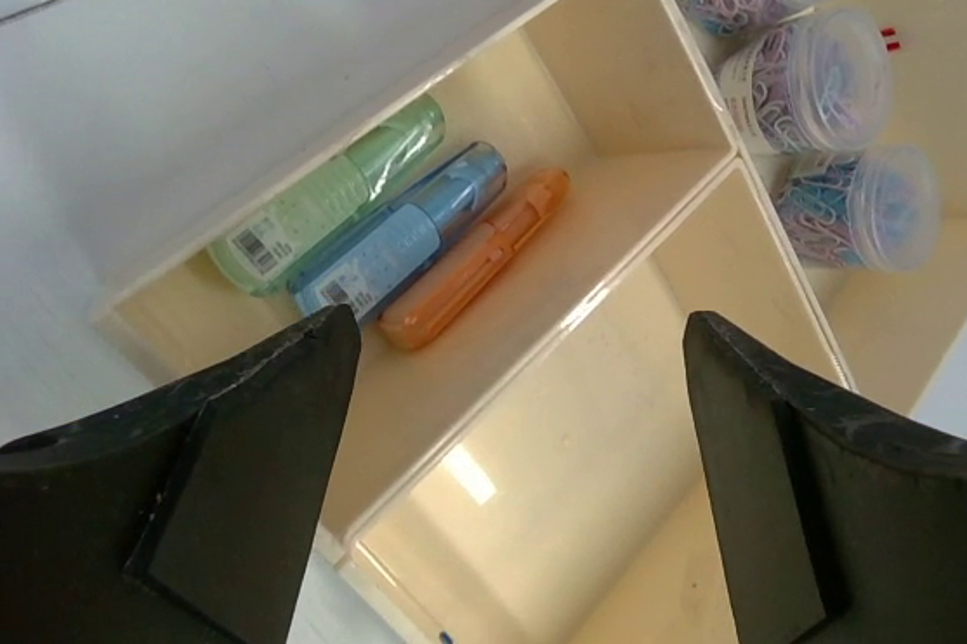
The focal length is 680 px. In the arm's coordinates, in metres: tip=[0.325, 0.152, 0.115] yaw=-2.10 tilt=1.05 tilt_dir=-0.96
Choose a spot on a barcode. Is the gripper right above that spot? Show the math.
Barcode: at (249, 242)
Spot straight below the gripper: (384, 306)
Gap right in the image: about -0.040 m
Gap up in the image: about 0.019 m
Image right, in the arm's axes = (cos(yaw), sin(yaw)) = (cos(-2.10), sin(-2.10)) = (-0.505, -0.863)
Image up, in the arm's axes = (-sin(yaw), cos(yaw)) = (0.863, -0.505)
Move = gap right * image right + gap up * image up = -0.040 * (-0.505, -0.863) + 0.019 * (0.863, -0.505) = (0.037, 0.025) m
Goal = tip + move = (0.325, 0.152) + (0.037, 0.025) = (0.362, 0.177) m
Length of the move = sqrt(0.037^2 + 0.025^2) = 0.045 m
Lined up (within 0.02 m)? 0.045 >= 0.02, so no
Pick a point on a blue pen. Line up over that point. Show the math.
Blue pen: at (365, 268)
Spot straight below the gripper: (384, 306)
Gap right in the image: about -0.006 m
Gap up in the image: about 0.012 m
Image right, in the arm's axes = (cos(yaw), sin(yaw)) = (cos(-2.10), sin(-2.10)) = (-0.505, -0.863)
Image up, in the arm's axes = (-sin(yaw), cos(yaw)) = (0.863, -0.505)
Move = gap right * image right + gap up * image up = -0.006 * (-0.505, -0.863) + 0.012 * (0.863, -0.505) = (0.013, -0.001) m
Goal = tip + move = (0.325, 0.152) + (0.013, -0.001) = (0.338, 0.151) m
Length of the move = sqrt(0.013^2 + (-0.001)^2) = 0.013 m
Lined up before moving (within 0.02 m)? 0.013 < 0.02, so yes
